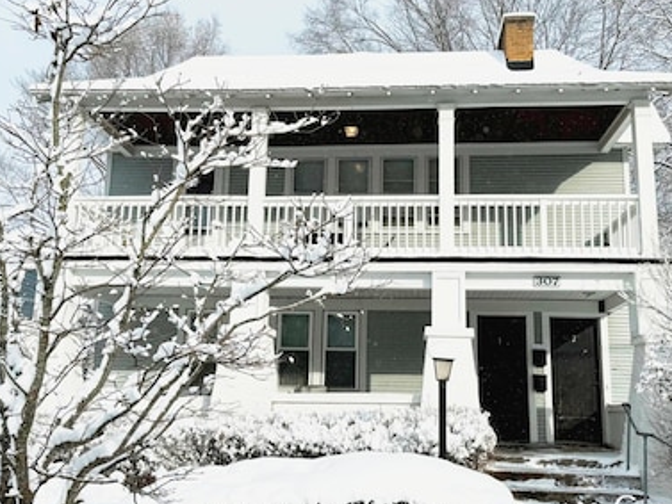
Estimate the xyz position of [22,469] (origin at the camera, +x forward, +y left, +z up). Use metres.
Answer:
(5.36, 2.08, -1.44)

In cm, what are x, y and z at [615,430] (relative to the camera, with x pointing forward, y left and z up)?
(1308, -462, -293)

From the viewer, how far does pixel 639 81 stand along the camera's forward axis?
1203cm

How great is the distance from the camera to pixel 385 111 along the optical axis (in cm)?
1327

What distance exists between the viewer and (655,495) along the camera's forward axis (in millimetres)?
9941

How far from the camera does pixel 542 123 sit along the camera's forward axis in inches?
560

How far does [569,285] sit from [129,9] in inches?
327

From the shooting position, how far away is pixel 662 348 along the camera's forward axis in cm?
1045

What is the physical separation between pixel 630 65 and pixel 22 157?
2067 centimetres

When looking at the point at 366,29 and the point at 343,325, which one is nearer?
the point at 343,325

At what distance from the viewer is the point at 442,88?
12489 mm

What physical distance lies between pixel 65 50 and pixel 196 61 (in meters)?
10.6

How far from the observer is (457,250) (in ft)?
40.4

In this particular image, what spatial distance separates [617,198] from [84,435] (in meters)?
9.27

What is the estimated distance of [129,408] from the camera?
544 centimetres

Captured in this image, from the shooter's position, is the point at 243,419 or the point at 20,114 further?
the point at 243,419

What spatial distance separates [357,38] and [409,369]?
17172 millimetres

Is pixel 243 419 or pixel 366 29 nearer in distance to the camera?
pixel 243 419

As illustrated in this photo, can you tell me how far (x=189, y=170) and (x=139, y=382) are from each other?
1534 millimetres

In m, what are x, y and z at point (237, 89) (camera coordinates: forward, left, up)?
(12.90, 1.61, 2.67)

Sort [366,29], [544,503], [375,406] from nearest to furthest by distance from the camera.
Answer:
[544,503] < [375,406] < [366,29]

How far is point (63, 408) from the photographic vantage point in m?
5.88

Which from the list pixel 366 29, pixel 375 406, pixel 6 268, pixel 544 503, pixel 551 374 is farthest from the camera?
pixel 366 29
